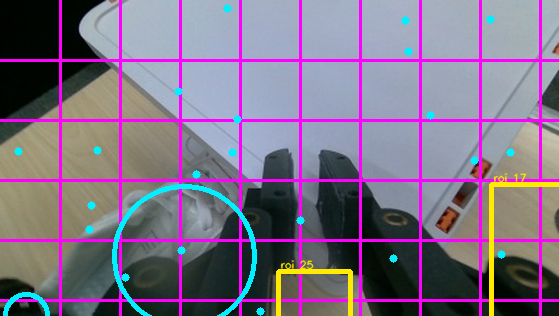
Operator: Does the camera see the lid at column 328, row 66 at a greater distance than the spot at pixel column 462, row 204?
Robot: yes
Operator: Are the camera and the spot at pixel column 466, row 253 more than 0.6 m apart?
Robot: no
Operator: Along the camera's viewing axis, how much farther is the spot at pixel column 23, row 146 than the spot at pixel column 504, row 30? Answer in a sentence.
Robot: Taking the spot at pixel column 504, row 30 as the reference, the spot at pixel column 23, row 146 is farther away by 0.210 m.
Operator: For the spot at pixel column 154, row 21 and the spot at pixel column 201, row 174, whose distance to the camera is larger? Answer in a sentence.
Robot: Of the pair the spot at pixel column 154, row 21 and the spot at pixel column 201, row 174, the one farther out is the spot at pixel column 201, row 174.
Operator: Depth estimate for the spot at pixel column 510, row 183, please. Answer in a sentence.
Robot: The spot at pixel column 510, row 183 appears at a camera distance of 0.296 m.
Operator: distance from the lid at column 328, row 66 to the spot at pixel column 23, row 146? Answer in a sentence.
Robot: The Euclidean distance from the lid at column 328, row 66 to the spot at pixel column 23, row 146 measures 0.419 m.
